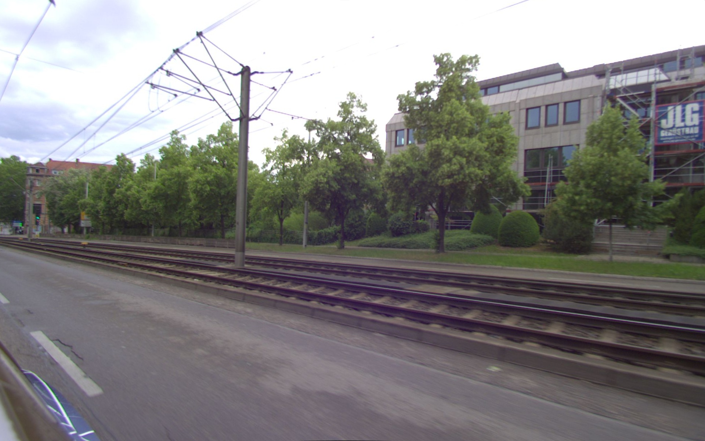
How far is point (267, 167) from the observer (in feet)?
102

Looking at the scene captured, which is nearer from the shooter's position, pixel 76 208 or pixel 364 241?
pixel 364 241

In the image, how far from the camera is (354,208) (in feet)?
85.6

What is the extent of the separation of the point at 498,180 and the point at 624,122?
18.7 ft

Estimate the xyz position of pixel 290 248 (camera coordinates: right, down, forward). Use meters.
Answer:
(-4.89, 2.44, 31.58)

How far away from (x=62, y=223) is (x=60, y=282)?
7960 cm

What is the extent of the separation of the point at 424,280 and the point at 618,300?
4825mm

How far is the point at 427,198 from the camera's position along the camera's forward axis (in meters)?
20.6

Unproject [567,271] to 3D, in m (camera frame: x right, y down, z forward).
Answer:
(9.31, 2.14, 15.51)

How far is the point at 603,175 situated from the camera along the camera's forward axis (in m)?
15.4

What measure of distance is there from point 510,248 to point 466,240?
324 cm

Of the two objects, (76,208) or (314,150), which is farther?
(76,208)

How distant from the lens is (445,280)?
10807 millimetres

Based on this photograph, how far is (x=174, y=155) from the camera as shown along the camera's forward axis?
45.2 m

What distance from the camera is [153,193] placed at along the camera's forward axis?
41.2m

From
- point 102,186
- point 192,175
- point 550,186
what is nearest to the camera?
point 550,186

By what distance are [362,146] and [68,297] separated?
2090 centimetres

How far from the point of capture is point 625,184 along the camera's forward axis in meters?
14.8

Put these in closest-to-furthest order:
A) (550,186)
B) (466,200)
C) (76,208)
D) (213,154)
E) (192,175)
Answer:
(466,200) < (550,186) < (213,154) < (192,175) < (76,208)

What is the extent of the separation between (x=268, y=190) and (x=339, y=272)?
59.0 feet

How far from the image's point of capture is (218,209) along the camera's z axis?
121 feet

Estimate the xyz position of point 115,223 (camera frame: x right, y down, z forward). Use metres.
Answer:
(-43.27, 0.86, 68.44)
